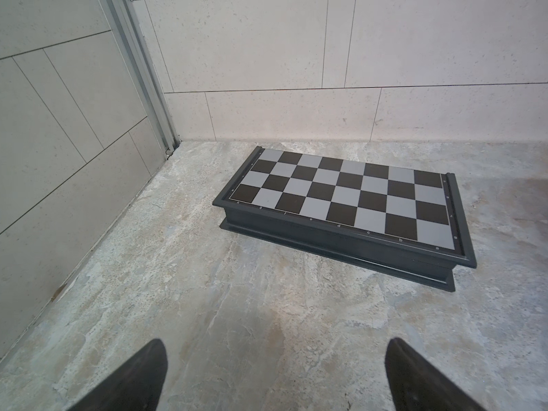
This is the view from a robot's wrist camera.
fingertips to the checkerboard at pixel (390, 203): 189 mm.
